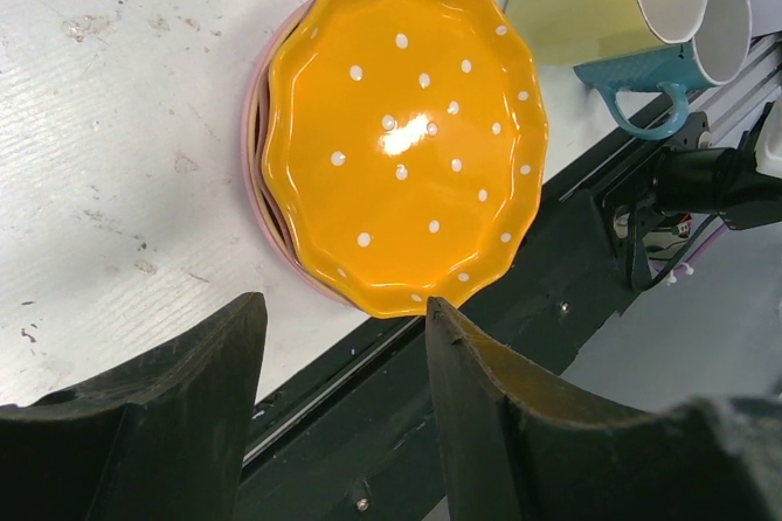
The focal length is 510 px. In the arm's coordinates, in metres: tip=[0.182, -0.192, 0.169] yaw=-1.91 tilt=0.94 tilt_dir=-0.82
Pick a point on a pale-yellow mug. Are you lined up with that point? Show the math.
Pale-yellow mug: pixel (593, 9)
Where the gripper would land if lowered straight down: (203, 255)
Error right in the picture ≈ 0.215 m
Error up in the picture ≈ 0.149 m
Picture right, in the arm's axes = (cos(yaw), sin(yaw)) = (cos(-1.91), sin(-1.91)) = (-0.333, -0.943)
Picture up, in the arm's axes = (-sin(yaw), cos(yaw)) = (0.943, -0.333)
Move = error right * picture right + error up * picture up = 0.215 * (-0.333, -0.943) + 0.149 * (0.943, -0.333) = (0.069, -0.252) m
New position = tip + move = (0.182, -0.192) + (0.069, -0.252) = (0.251, -0.444) m
Length of the move = sqrt(0.069^2 + (-0.252)^2) = 0.261 m
Lined up (within 0.02 m)? 0.261 >= 0.02, so no
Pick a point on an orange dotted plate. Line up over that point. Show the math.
Orange dotted plate: pixel (407, 140)
Where the gripper would land if lowered straight down: (203, 255)
Error right in the picture ≈ 0.104 m
Error up in the picture ≈ 0.065 m
Picture right, in the arm's axes = (cos(yaw), sin(yaw)) = (cos(-1.91), sin(-1.91)) = (-0.333, -0.943)
Picture up, in the arm's axes = (-sin(yaw), cos(yaw)) = (0.943, -0.333)
Move = error right * picture right + error up * picture up = 0.104 * (-0.333, -0.943) + 0.065 * (0.943, -0.333) = (0.027, -0.120) m
New position = tip + move = (0.182, -0.192) + (0.027, -0.120) = (0.209, -0.312) m
Length of the move = sqrt(0.027^2 + (-0.120)^2) = 0.123 m
Lined up before the move (within 0.02 m)? 0.123 >= 0.02, so no
